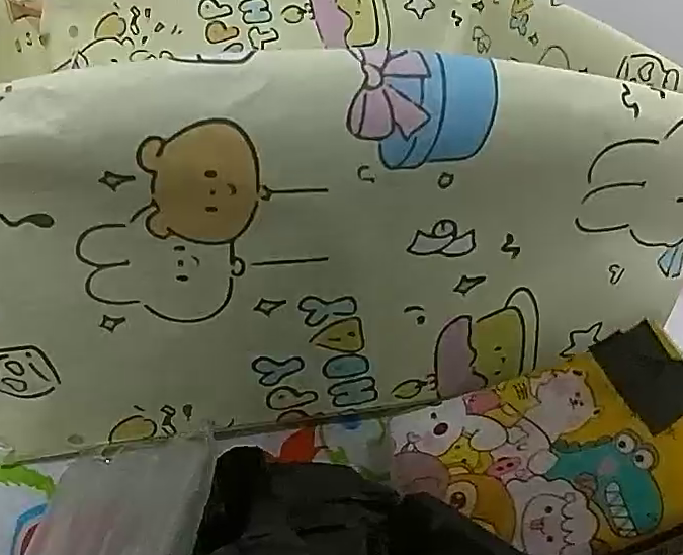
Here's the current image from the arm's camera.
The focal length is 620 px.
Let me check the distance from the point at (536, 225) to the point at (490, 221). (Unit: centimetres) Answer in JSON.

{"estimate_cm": 1.3}

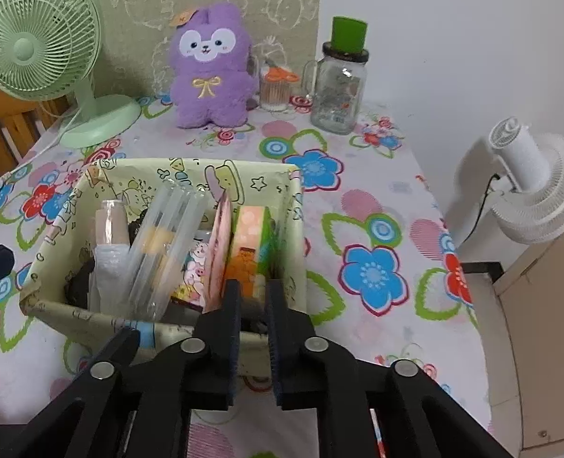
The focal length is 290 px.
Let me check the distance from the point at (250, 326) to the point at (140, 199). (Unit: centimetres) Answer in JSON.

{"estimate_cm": 16.5}

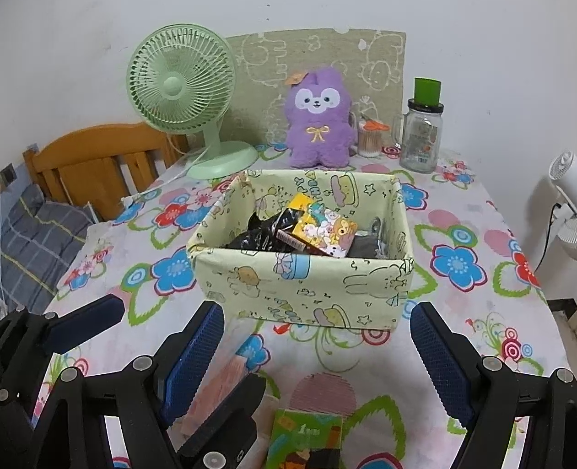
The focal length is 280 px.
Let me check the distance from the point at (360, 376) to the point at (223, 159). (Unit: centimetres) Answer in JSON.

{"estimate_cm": 50.7}

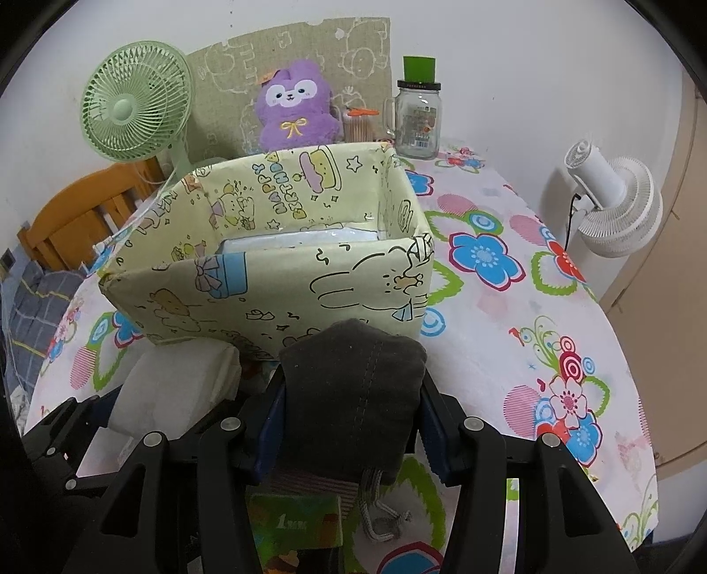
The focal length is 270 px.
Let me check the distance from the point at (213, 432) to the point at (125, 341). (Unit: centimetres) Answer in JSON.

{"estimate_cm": 23.6}

